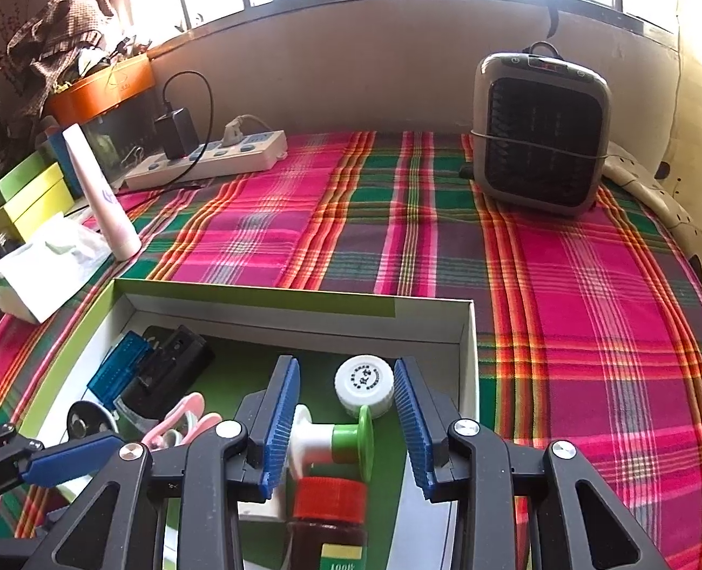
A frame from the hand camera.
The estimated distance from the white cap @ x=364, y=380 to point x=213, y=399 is 3.4 inches.
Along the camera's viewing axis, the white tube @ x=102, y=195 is 9.1 inches out.
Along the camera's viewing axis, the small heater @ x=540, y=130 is 8.1 inches out.
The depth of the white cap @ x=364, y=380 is 5.7 inches.
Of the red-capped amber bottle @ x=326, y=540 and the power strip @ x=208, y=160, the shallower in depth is the red-capped amber bottle.
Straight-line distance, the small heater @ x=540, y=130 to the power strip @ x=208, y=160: 14.6 inches.
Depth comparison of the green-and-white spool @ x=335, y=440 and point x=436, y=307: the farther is point x=436, y=307.
